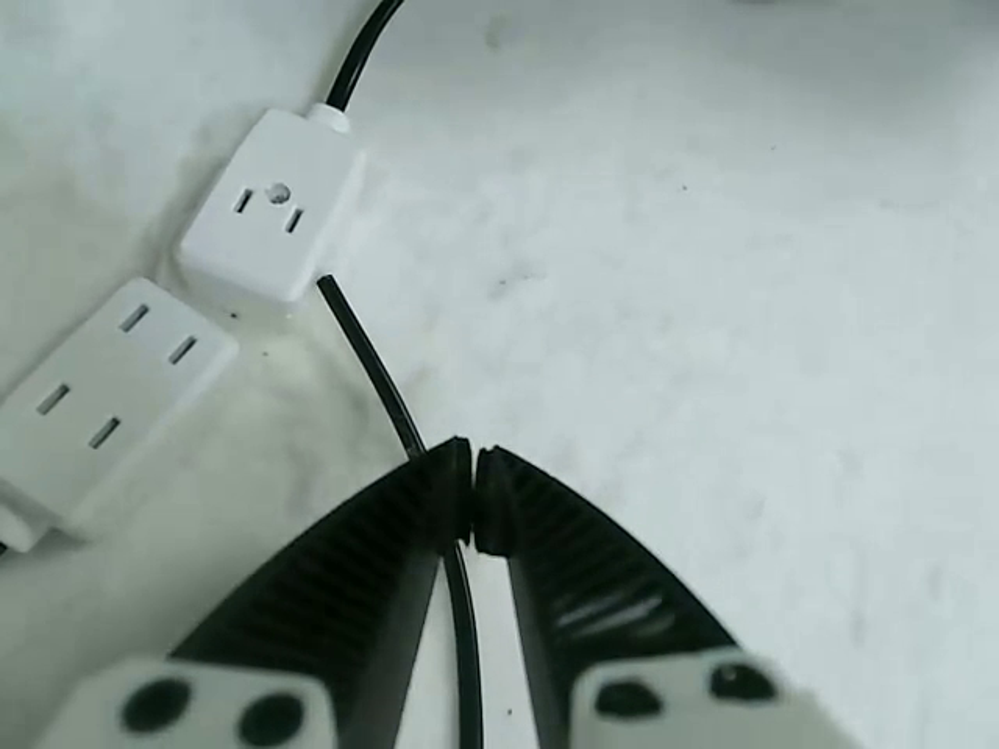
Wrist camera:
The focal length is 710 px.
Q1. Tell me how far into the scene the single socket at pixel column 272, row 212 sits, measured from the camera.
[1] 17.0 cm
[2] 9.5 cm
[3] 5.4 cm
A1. 1

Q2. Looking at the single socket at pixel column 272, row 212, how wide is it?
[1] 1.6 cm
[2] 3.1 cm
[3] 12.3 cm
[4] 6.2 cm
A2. 2

